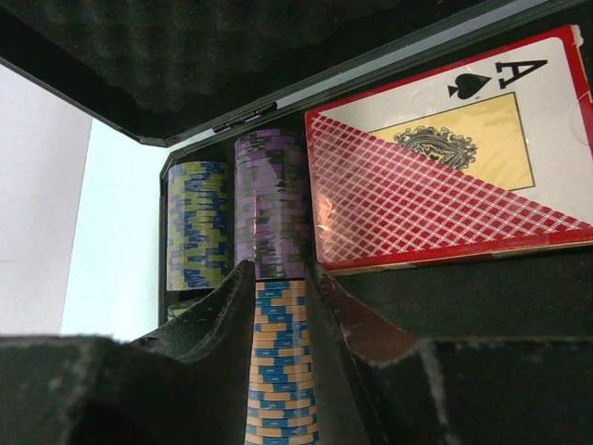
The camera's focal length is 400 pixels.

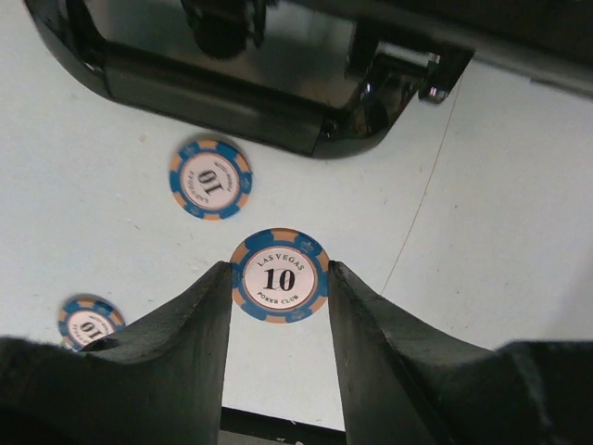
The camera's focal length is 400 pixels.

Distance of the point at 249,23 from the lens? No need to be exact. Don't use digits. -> five inches
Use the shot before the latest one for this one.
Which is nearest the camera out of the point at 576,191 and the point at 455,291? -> the point at 576,191
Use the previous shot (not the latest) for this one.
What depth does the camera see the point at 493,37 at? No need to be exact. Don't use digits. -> six inches
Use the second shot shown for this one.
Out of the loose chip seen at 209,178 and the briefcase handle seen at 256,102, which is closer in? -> the briefcase handle
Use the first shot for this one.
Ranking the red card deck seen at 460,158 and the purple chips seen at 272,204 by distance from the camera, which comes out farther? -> the purple chips
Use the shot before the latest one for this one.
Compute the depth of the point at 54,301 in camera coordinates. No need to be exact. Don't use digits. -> sixteen inches
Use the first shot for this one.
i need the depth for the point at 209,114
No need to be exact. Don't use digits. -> eight inches
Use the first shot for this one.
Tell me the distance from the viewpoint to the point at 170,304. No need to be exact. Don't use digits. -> eight inches
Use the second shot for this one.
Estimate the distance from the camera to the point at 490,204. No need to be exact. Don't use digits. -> eight inches
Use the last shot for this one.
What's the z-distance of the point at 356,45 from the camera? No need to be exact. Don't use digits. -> five inches
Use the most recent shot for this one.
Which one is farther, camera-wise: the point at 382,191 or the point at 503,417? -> the point at 382,191
